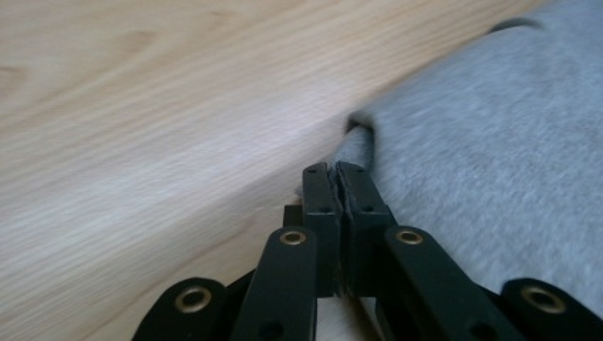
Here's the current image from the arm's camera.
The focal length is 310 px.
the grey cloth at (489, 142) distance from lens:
0.132 m.
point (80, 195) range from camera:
0.107 m.
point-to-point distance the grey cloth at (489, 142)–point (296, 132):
0.083 m.
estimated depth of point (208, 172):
0.120 m.
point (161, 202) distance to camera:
0.112 m.
